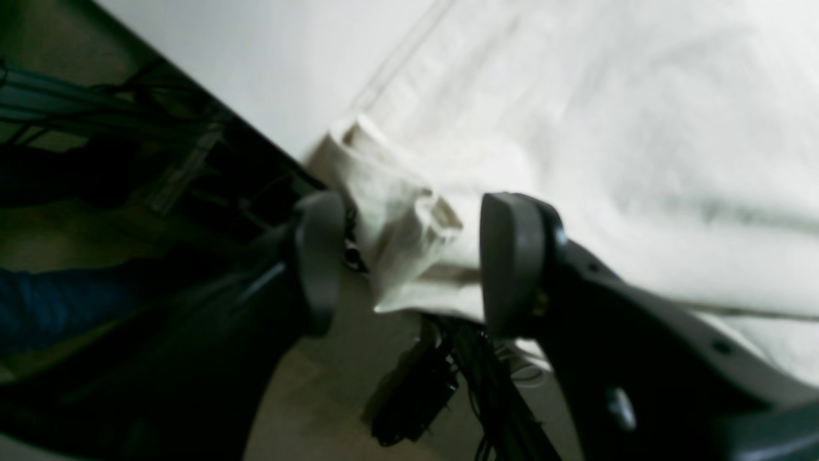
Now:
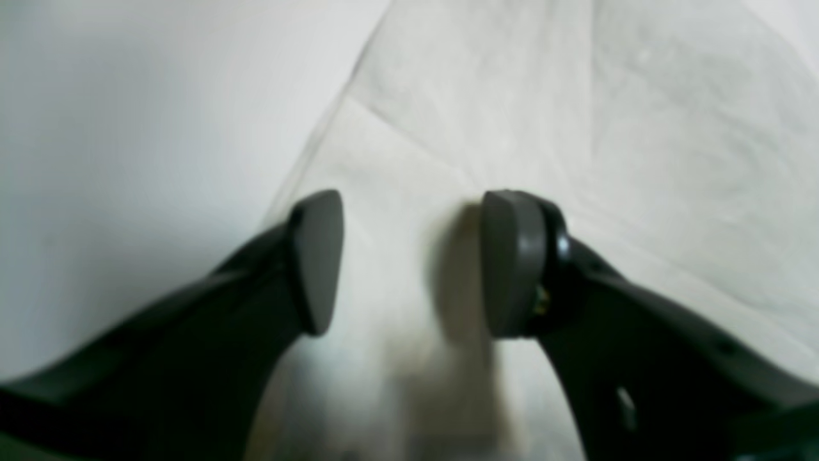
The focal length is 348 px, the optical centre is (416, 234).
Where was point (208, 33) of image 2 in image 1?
out of view
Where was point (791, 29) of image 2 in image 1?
out of view
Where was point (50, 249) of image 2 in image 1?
out of view
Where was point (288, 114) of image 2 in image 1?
out of view
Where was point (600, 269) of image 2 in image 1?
on the gripper
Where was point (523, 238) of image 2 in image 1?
on the gripper
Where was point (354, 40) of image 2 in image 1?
out of view
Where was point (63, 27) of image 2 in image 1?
out of view
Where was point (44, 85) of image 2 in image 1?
out of view
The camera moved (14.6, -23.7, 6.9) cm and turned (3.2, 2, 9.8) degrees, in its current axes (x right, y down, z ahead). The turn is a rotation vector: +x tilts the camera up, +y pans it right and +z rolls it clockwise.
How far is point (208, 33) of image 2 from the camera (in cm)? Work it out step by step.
Match in image 1: out of view, so can't triangulate
Depth by eye ~ 12.5 cm
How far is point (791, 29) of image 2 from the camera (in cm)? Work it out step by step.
Match in image 1: out of view, so can't triangulate
Depth by eye ~ 14.7 cm
